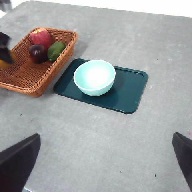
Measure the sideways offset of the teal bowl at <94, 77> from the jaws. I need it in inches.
Centering the tool tip on the teal bowl at <94, 77> calls for a sideways translation of 1.5 in to the left.
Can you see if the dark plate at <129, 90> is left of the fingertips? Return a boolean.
false
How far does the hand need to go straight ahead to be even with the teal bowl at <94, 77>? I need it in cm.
Along where the gripper points, the separation between its tips and the teal bowl at <94, 77> is 43.4 cm.
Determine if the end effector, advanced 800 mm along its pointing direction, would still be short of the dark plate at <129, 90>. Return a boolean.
false
